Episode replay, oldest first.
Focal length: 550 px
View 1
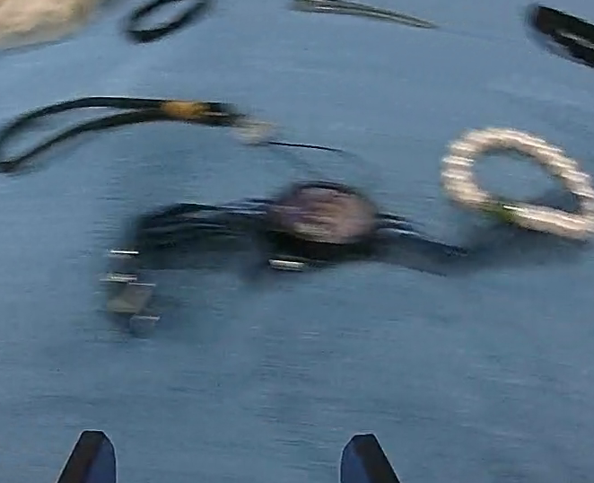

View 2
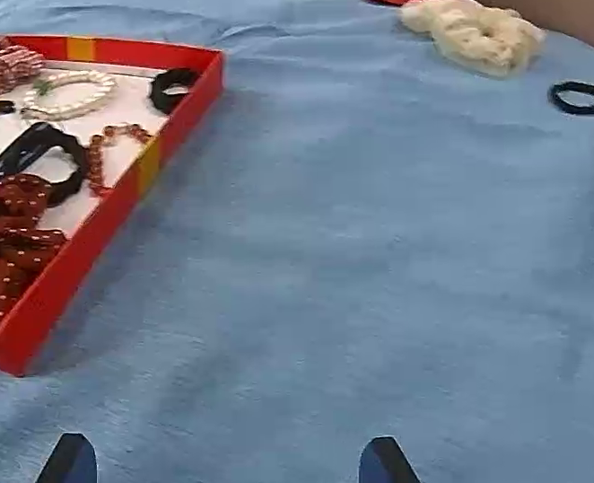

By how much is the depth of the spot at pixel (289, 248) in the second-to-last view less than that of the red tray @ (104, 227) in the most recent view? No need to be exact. 58 millimeters
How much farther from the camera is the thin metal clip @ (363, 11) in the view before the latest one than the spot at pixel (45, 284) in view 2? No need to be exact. 90 millimeters
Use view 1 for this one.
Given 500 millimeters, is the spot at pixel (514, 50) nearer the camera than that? yes
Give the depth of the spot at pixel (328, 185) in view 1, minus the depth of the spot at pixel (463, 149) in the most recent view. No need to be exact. -118 millimeters
